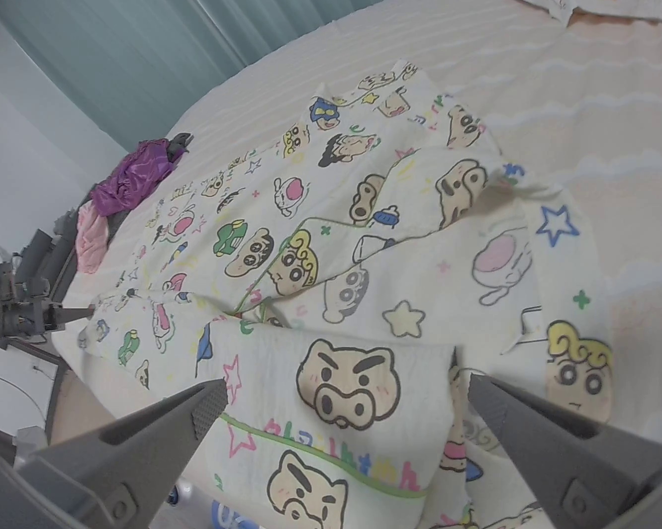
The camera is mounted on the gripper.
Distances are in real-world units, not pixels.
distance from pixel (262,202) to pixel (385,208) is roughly 6 in
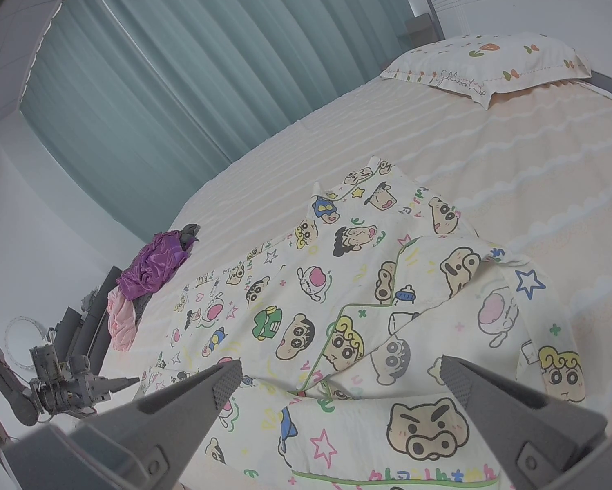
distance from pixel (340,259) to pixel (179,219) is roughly 54 in
